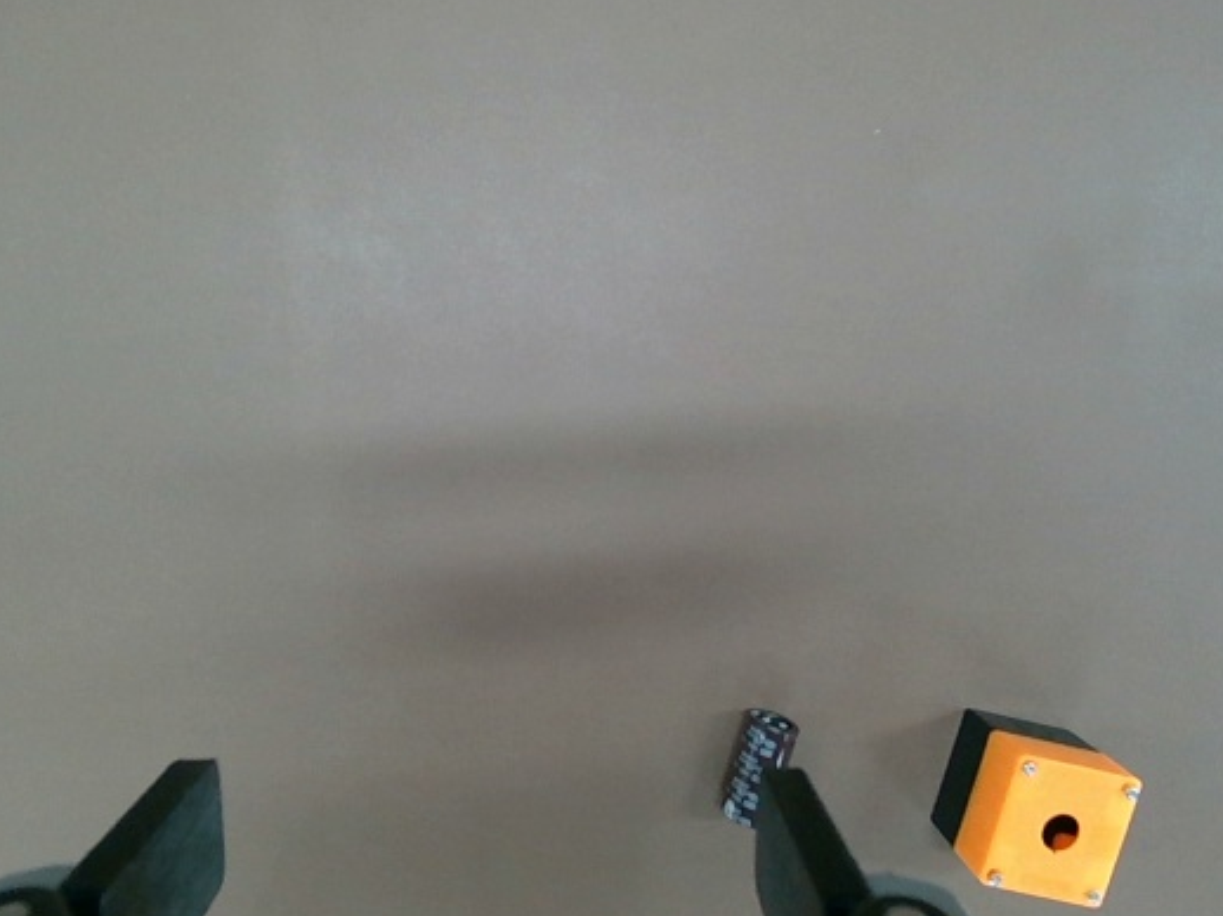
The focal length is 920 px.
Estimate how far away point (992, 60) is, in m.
0.493
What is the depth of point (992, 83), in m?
0.495
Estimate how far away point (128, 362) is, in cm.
49.8
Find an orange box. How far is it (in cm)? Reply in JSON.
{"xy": [1032, 806], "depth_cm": 49.4}
